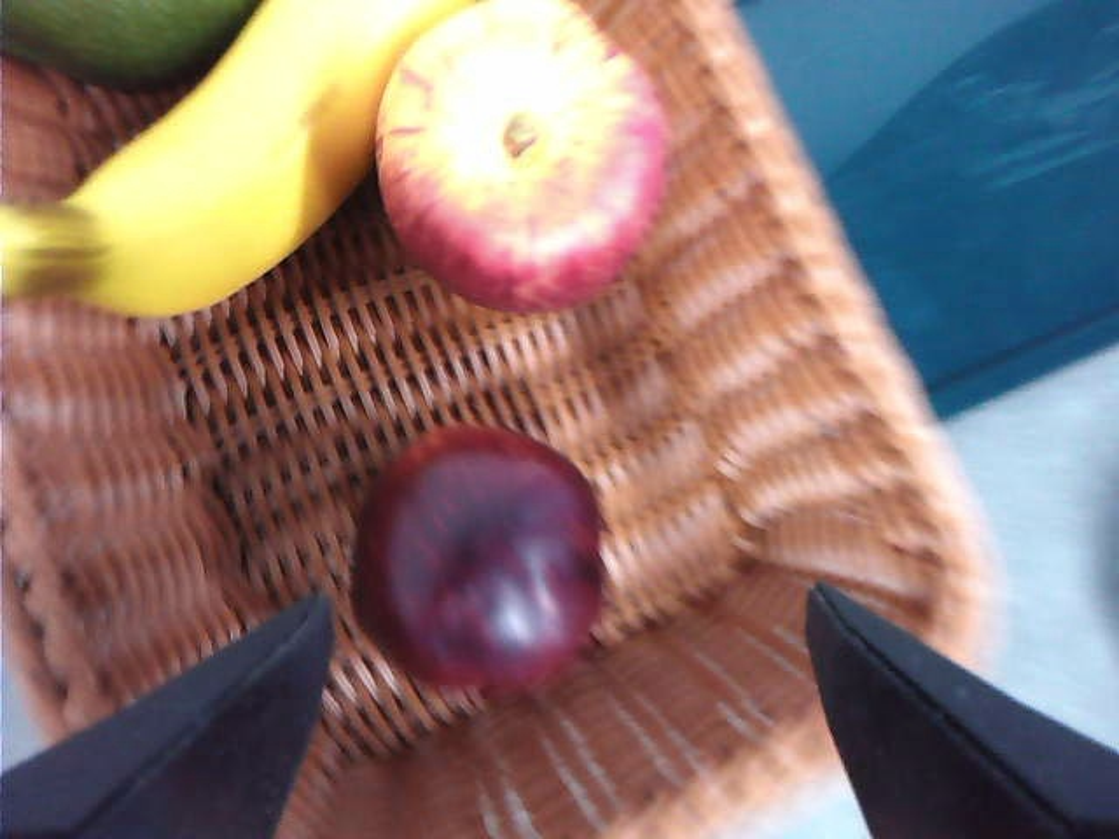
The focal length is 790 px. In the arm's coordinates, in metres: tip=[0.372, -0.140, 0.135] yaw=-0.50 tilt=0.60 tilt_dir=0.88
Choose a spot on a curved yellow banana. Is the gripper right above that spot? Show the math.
Curved yellow banana: at (219, 191)
Going straight down, the gripper lands at: (551, 609)
Offset right in the picture ≈ -0.073 m
Offset up in the picture ≈ 0.089 m
Picture right, in the arm's axes = (cos(yaw), sin(yaw)) = (cos(-0.50), sin(-0.50)) = (0.878, -0.479)
Picture up, in the arm's axes = (-sin(yaw), cos(yaw)) = (0.479, 0.878)
Move = offset right × picture right + offset up × picture up = -0.073 × (0.878, -0.479) + 0.089 × (0.479, 0.878) = (-0.021, 0.113) m
New position = tip + move = (0.372, -0.140) + (-0.021, 0.113) = (0.351, -0.027) m
Distance to move = √((-0.021)² + 0.113²) = 0.115 m
Lined up (within 0.02 m)? 0.115 ≥ 0.02, so no
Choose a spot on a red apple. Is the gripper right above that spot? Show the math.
Red apple: at (521, 130)
Going straight down, the gripper lands at: (551, 609)
Offset right in the picture ≈ -0.009 m
Offset up in the picture ≈ 0.101 m
Picture right, in the arm's axes = (cos(yaw), sin(yaw)) = (cos(-0.50), sin(-0.50)) = (0.878, -0.479)
Picture up, in the arm's axes = (-sin(yaw), cos(yaw)) = (0.479, 0.878)
Move = offset right × picture right + offset up × picture up = -0.009 × (0.878, -0.479) + 0.101 × (0.479, 0.878) = (0.040, 0.093) m
New position = tip + move = (0.372, -0.140) + (0.040, 0.093) = (0.412, -0.047) m
Distance to move = √(0.040² + 0.093²) = 0.101 m
Lined up (within 0.02 m)? 0.101 ≥ 0.02, so no
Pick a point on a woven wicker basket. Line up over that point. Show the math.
Woven wicker basket: at (193, 458)
Going straight down, the gripper lands at: (551, 609)
Offset right in the picture ≈ -0.088 m
Offset up in the picture ≈ 0.038 m
Picture right, in the arm's axes = (cos(yaw), sin(yaw)) = (cos(-0.50), sin(-0.50)) = (0.878, -0.479)
Picture up, in the arm's axes = (-sin(yaw), cos(yaw)) = (0.479, 0.878)
Move = offset right × picture right + offset up × picture up = -0.088 × (0.878, -0.479) + 0.038 × (0.479, 0.878) = (-0.059, 0.076) m
New position = tip + move = (0.372, -0.140) + (-0.059, 0.076) = (0.313, -0.064) m
Distance to move = √((-0.059)² + 0.076²) = 0.096 m
Already lined up (within 0.02 m)? 0.096 ≥ 0.02, so no
